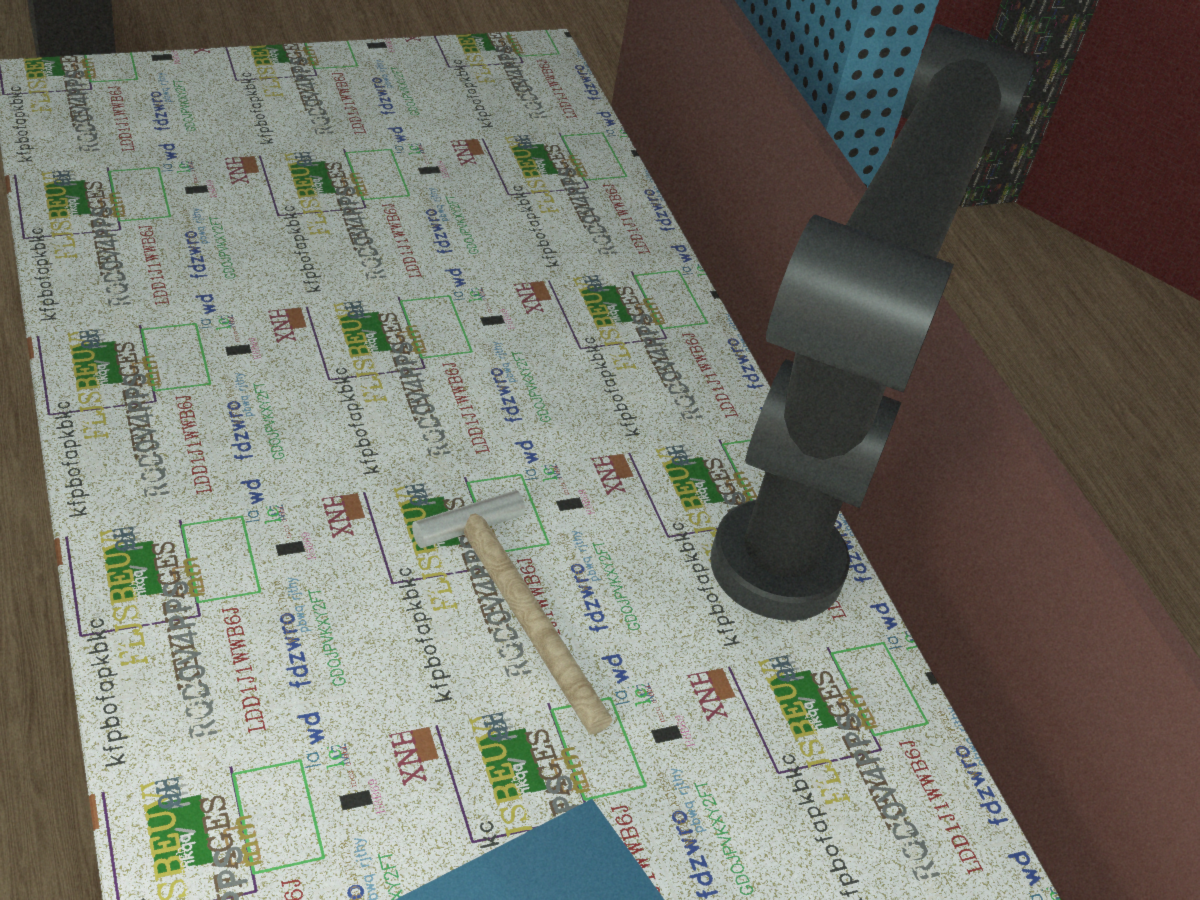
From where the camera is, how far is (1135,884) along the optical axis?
1401 mm

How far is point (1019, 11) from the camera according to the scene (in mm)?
3133

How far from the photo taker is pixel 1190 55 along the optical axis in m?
3.06

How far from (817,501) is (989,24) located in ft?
7.13

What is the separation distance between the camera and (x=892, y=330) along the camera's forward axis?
1.14 metres

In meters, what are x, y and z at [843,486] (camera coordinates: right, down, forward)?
(0.216, 0.032, 1.391)

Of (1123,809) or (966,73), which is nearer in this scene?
(1123,809)

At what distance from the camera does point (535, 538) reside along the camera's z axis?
5.083 ft

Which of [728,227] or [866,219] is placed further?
[728,227]

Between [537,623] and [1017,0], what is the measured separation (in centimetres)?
218.3

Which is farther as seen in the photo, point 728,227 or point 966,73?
point 728,227

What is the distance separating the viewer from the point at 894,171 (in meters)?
1.33

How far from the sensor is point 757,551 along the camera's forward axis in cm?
151.1

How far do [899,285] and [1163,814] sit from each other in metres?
0.55

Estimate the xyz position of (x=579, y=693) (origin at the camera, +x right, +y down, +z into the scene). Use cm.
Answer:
(-1.8, 21.7, 139.8)

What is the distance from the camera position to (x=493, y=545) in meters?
1.50

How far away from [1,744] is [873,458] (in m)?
1.41

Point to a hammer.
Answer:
(517, 594)
